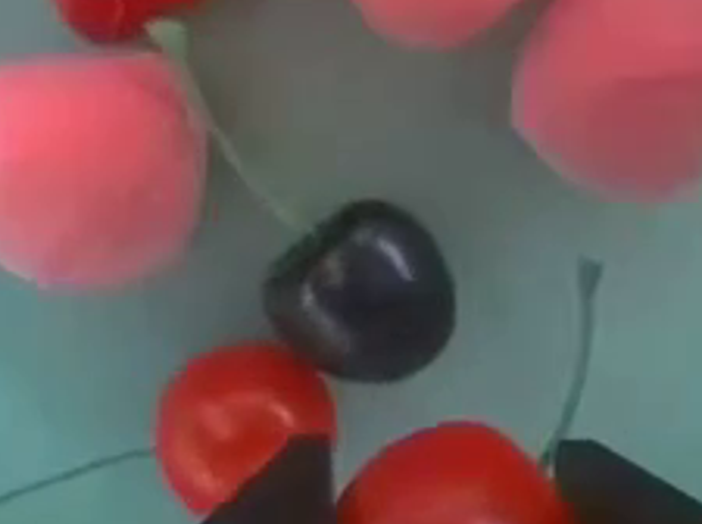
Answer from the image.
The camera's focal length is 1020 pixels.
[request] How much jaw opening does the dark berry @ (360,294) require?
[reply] About 2.5 centimeters, judging by the image.
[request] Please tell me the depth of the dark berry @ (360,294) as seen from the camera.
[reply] Around 13.4 centimeters.
